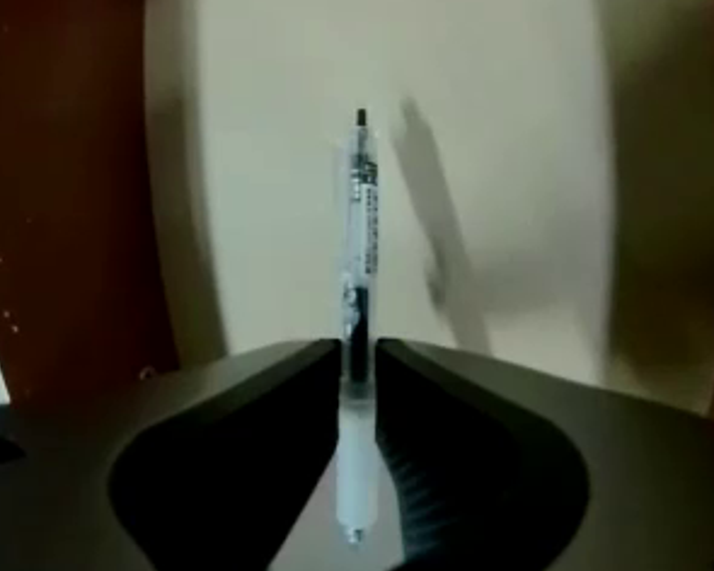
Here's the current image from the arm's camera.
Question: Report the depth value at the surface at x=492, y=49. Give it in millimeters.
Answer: 102 millimeters

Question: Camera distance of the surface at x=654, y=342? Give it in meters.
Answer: 0.120 meters

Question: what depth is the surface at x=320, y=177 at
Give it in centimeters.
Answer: 14.2 centimeters

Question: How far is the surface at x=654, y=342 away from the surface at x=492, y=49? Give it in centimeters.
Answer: 12.4 centimeters

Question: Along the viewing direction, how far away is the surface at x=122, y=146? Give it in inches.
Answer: 6.3 inches

